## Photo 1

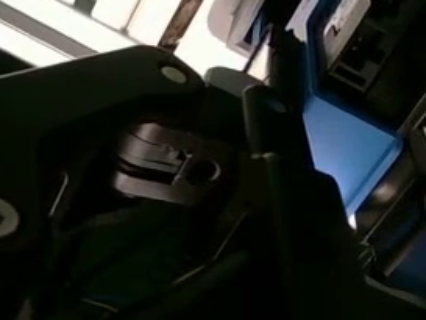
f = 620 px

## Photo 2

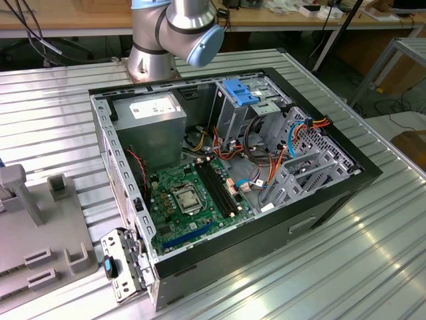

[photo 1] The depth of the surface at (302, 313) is 3 inches.
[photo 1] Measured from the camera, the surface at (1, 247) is 3 inches away.
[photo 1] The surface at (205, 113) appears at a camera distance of 5 inches.
